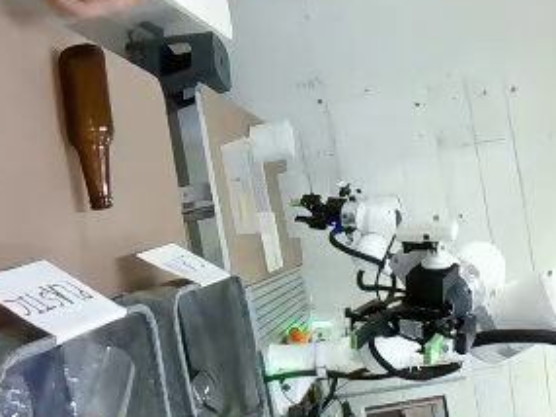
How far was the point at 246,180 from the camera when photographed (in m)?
2.262

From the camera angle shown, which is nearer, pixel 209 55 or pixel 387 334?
pixel 387 334

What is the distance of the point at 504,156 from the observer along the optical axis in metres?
3.217

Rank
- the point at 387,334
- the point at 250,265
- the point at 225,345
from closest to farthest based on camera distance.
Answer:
the point at 387,334
the point at 225,345
the point at 250,265

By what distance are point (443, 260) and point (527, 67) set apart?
2.615 meters

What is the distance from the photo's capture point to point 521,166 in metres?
3.197

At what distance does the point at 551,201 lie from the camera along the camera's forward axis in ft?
10.357

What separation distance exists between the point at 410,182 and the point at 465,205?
283mm

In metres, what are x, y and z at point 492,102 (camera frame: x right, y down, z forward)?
(1.010, -0.517, 3.233)

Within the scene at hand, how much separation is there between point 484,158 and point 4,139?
286.7 centimetres

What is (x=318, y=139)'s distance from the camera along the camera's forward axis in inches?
136.58

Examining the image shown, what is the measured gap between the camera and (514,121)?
3.204 meters

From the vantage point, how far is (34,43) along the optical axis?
29.74 inches

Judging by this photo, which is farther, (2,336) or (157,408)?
(157,408)

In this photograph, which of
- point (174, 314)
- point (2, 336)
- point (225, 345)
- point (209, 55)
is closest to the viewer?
point (2, 336)

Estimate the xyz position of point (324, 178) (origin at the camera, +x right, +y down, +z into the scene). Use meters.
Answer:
(0.229, -0.151, 3.466)

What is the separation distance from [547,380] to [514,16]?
175.4 centimetres

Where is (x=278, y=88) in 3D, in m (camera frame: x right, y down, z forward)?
(0.002, -0.603, 3.518)

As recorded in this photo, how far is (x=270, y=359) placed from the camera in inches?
80.96

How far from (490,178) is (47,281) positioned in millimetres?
2906

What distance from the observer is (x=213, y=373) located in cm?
102.6

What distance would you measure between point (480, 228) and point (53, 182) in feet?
9.123

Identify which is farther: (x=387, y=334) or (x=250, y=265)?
(x=250, y=265)
